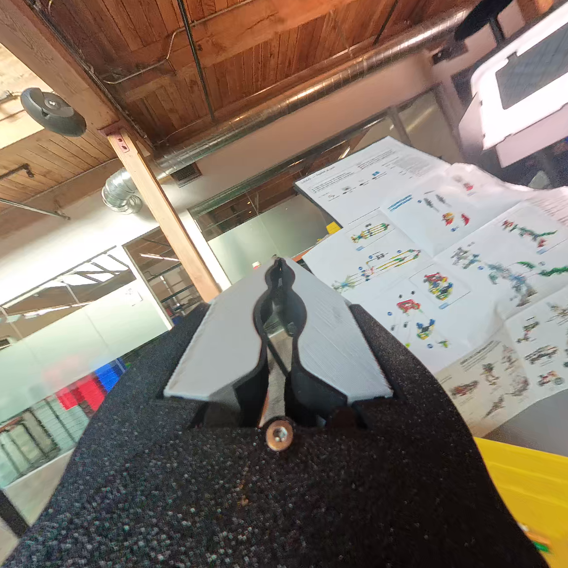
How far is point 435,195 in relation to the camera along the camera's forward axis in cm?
46.0

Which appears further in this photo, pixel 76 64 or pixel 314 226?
pixel 314 226

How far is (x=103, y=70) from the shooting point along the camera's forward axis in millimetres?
2236

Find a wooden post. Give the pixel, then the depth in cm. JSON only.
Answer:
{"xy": [163, 215], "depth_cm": 236.8}

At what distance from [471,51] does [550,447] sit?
6101 millimetres

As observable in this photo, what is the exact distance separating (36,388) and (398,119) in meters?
7.115

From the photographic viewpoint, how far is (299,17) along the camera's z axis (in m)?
2.471

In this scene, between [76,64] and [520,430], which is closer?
[520,430]

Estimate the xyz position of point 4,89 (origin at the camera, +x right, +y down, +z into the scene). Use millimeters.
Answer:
(-2540, -1765, 2166)

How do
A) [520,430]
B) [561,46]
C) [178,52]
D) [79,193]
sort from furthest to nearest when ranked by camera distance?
[79,193], [178,52], [561,46], [520,430]

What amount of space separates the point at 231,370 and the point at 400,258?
431mm

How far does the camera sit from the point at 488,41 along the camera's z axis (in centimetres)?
394.8

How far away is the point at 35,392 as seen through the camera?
3.609 metres

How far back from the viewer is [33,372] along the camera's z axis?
11.757 feet

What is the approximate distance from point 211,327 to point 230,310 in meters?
0.011

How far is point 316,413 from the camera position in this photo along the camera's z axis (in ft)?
0.246

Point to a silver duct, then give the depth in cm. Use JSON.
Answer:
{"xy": [292, 101], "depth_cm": 286.5}

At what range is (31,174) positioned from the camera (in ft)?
9.429

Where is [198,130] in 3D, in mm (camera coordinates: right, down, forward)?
(-1307, -2332, 3623)

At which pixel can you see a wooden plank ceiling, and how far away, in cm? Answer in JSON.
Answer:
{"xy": [245, 61], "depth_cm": 301.1}

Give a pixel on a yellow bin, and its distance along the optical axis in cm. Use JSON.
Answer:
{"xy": [528, 491], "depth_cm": 24.4}
